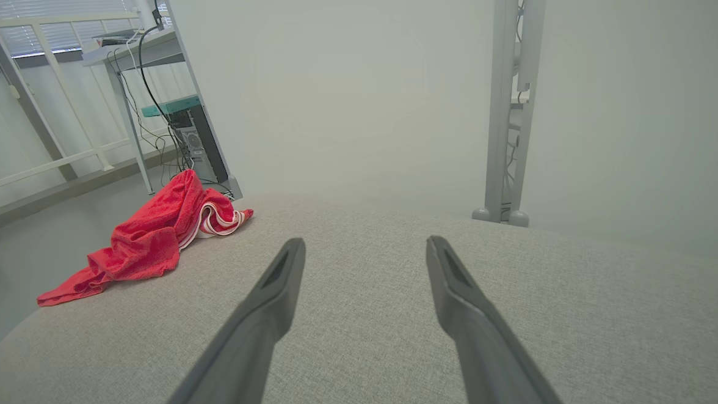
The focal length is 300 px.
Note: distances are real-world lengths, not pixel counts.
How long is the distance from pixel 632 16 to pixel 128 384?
2.523 ft

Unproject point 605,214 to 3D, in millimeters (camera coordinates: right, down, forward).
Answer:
(473, 24, 561)

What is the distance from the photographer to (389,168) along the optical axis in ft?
2.585

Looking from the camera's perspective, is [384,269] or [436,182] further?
[436,182]

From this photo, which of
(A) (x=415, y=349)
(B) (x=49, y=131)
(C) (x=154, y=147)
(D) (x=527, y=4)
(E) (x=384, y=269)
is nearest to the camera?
(A) (x=415, y=349)

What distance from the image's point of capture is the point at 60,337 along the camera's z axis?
1.070 ft

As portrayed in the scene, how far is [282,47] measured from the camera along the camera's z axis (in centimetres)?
80.2

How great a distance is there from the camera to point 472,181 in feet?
2.231

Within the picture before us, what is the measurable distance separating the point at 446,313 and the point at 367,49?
701mm

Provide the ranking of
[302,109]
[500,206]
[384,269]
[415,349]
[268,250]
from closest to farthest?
1. [415,349]
2. [384,269]
3. [268,250]
4. [500,206]
5. [302,109]

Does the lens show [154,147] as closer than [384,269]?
No

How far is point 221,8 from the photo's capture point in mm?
852

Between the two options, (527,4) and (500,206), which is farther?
(500,206)

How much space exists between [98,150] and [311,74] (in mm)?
2246

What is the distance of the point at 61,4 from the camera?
1.480 metres

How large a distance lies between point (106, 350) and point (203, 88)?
3.222 feet

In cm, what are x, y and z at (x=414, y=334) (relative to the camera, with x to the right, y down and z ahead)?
(4.6, 11.2, 24.6)

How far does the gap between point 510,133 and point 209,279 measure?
0.589 m

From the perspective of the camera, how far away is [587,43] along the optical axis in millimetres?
476

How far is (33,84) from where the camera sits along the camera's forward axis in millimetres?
1768

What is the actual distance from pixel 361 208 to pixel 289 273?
16.58 inches

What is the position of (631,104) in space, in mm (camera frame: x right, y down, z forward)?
(438, -158, 474)

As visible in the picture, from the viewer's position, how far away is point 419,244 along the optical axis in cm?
37.3
